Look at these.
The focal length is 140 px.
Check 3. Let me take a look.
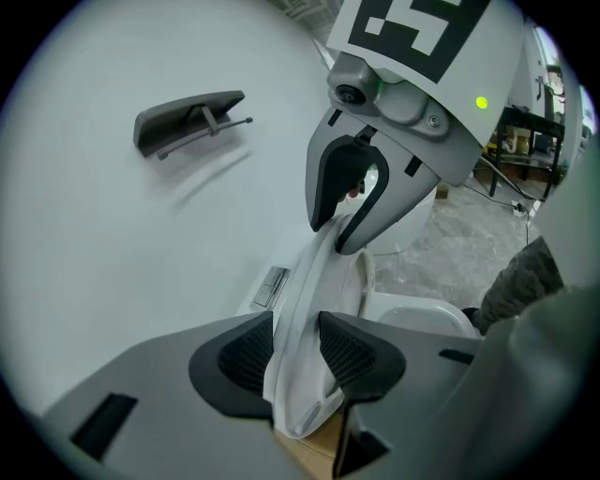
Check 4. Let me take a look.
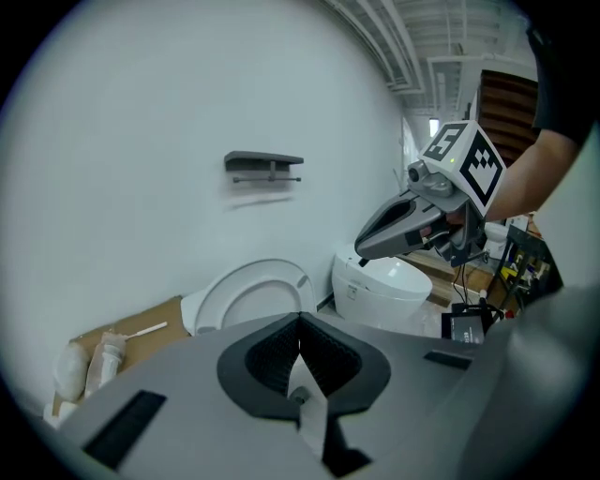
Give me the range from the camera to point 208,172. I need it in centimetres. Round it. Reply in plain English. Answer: Roughly 40 centimetres from the viewpoint.
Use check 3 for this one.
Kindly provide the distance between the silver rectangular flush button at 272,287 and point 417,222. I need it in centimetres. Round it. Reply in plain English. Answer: About 92 centimetres.
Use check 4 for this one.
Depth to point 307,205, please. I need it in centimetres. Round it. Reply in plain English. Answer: 75 centimetres.
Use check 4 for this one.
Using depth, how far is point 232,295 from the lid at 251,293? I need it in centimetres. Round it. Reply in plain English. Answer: Estimated: 6 centimetres.
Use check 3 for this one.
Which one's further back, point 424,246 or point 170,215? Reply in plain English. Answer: It would be point 424,246.
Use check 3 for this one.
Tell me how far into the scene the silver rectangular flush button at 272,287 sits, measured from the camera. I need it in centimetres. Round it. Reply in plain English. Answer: Somewhere near 23 centimetres.
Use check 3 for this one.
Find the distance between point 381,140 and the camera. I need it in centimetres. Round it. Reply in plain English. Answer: The depth is 7 centimetres.
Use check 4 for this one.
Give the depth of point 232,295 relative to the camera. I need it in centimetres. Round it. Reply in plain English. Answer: It's about 28 centimetres away.
